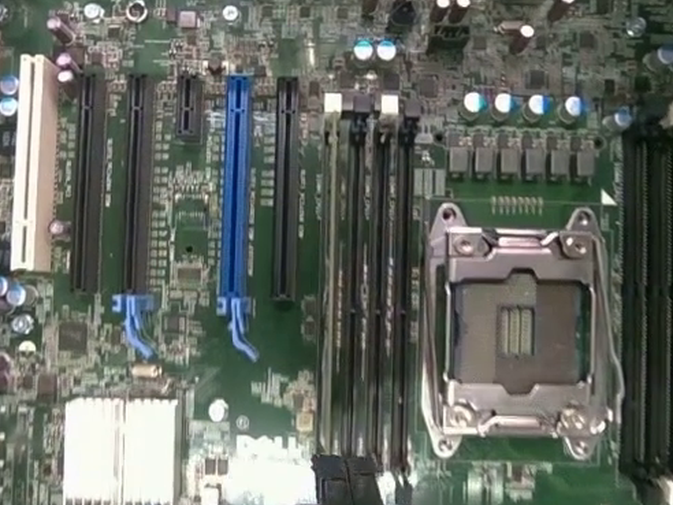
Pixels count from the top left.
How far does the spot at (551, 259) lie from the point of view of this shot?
21.8 centimetres

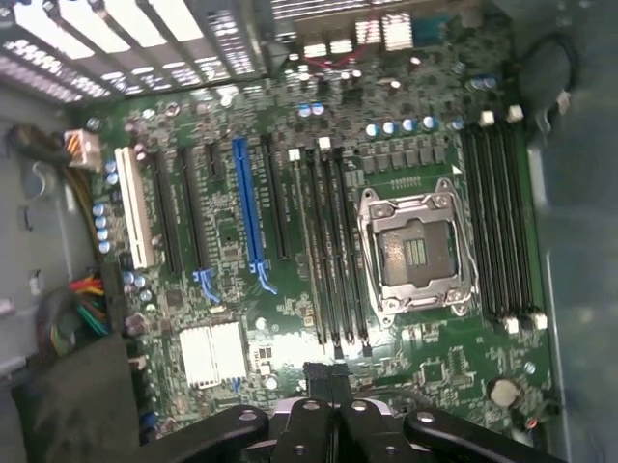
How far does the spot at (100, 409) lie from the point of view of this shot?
22.5 centimetres

